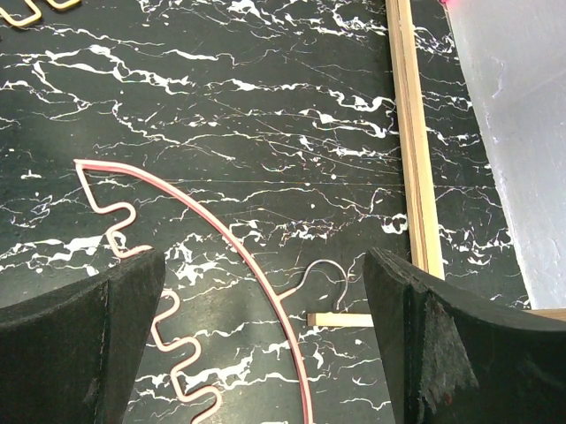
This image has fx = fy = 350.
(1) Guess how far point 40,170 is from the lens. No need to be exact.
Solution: About 33 cm.
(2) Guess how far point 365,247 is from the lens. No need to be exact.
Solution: About 40 cm.
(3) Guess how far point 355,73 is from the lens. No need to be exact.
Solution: About 48 cm.
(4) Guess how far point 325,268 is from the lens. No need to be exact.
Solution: About 38 cm.
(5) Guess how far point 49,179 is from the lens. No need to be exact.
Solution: About 33 cm.
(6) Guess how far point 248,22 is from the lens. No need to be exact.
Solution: About 45 cm.
